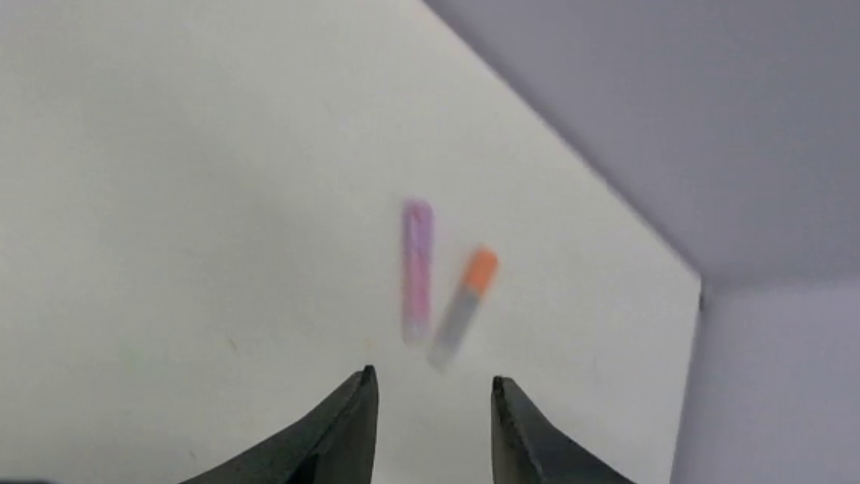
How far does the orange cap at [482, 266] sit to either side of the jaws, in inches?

0.9 in right

